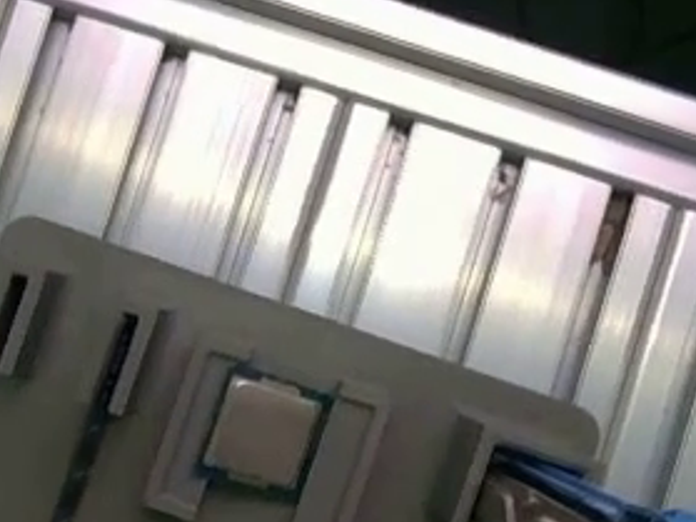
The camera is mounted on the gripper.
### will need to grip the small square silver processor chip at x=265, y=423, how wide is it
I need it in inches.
1.3

